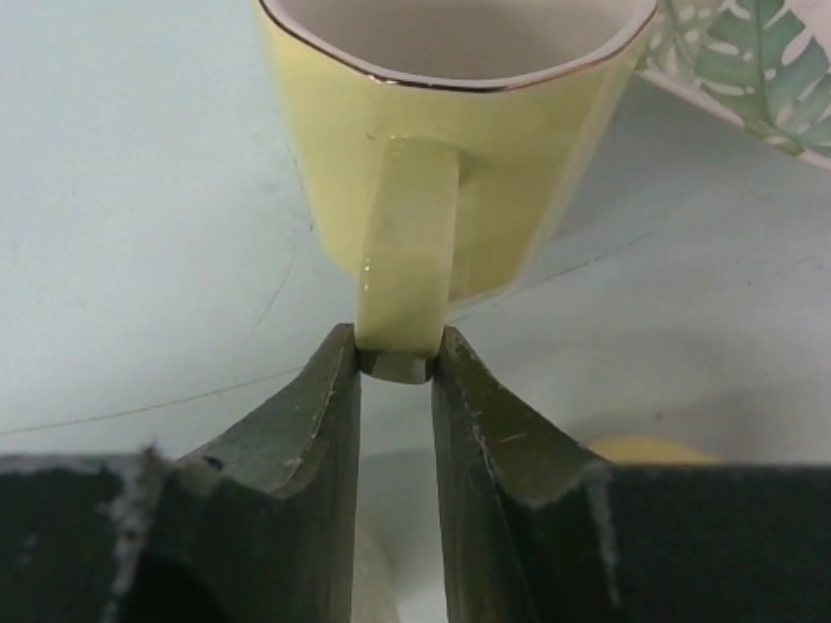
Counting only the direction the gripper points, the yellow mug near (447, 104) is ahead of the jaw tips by 2.0 centimeters.
